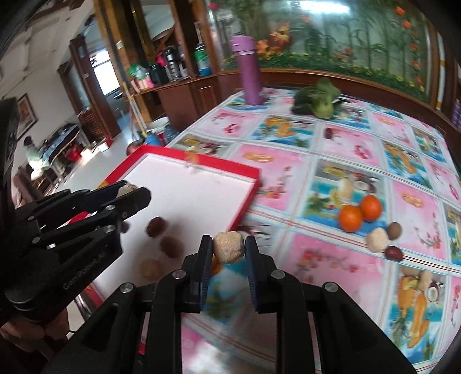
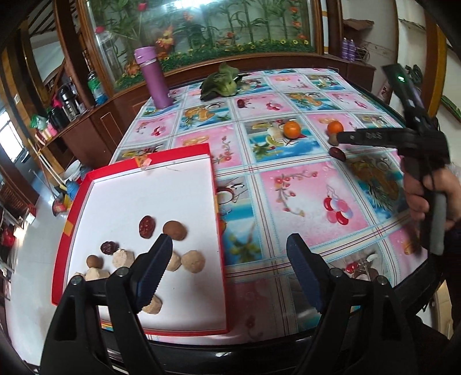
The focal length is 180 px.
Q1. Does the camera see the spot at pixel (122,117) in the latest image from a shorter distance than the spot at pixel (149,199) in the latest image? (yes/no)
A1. no

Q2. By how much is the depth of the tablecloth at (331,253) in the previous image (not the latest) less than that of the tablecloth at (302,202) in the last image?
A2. 0.050 m

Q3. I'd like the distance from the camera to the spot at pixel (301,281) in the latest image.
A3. 0.082 m

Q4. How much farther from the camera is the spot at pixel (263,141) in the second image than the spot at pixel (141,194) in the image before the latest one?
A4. 0.166 m

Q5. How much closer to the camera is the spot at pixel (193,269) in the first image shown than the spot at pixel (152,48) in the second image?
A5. 0.274 m

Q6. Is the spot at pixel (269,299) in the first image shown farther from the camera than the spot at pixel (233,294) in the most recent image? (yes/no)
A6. no

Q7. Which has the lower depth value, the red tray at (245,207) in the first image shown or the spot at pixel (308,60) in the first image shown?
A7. the red tray at (245,207) in the first image shown

